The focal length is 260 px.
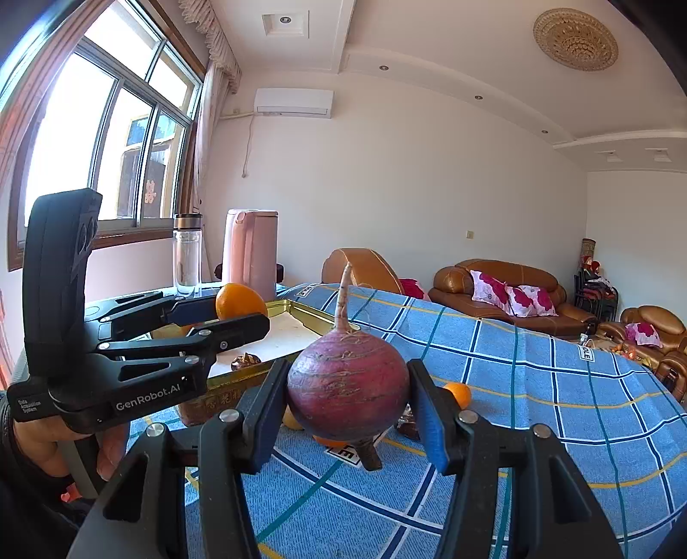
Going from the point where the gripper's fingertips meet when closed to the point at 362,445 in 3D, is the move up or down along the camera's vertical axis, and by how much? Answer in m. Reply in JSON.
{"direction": "down", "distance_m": 0.027}

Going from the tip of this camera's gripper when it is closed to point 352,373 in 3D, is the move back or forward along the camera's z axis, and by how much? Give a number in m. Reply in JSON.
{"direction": "back", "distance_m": 0.040}

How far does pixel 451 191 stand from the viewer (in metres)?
2.631

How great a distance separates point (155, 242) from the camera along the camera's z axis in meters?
1.470

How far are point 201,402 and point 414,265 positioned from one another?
2.760 meters

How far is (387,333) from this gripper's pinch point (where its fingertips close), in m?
0.348

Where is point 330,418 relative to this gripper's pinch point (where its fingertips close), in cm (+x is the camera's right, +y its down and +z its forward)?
(-0.7, 0.6, -4.3)

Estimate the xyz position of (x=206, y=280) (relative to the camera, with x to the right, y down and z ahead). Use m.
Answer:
(-1.400, -0.158, 2.364)

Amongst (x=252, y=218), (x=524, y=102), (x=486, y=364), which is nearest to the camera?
(x=486, y=364)

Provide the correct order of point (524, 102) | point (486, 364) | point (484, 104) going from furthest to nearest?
point (484, 104)
point (524, 102)
point (486, 364)

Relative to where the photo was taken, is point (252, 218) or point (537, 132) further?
point (537, 132)

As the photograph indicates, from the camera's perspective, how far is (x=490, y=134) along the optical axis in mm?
2480

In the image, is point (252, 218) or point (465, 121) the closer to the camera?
point (252, 218)

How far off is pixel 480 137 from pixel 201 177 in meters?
3.116

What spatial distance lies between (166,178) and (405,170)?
2.378 meters

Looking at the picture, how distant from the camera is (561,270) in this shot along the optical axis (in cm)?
298.2

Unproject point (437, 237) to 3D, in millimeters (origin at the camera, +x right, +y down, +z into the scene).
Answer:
(1002, -643, 2740)

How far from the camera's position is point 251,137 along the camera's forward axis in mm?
2240

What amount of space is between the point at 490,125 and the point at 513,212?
117.0cm

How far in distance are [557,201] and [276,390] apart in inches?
170.42

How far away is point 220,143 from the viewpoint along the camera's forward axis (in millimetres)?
2202

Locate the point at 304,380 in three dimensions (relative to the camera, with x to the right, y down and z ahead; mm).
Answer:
(-16, 31, 93)

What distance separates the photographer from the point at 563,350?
343mm

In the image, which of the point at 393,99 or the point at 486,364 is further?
the point at 393,99

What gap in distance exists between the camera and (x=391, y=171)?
99.02 inches

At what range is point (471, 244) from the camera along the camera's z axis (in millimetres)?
2792

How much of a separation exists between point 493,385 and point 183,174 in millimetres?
2565
